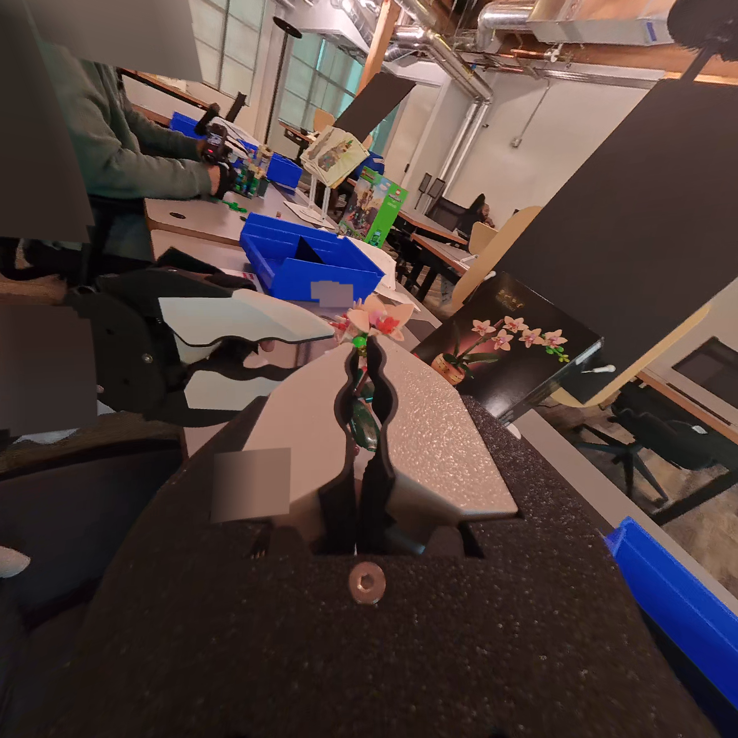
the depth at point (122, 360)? 0.175 m
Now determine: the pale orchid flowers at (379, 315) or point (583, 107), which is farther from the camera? point (583, 107)
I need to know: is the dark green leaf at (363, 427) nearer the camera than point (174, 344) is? no
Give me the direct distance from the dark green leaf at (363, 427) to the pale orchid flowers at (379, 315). 0.160 m
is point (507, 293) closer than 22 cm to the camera no
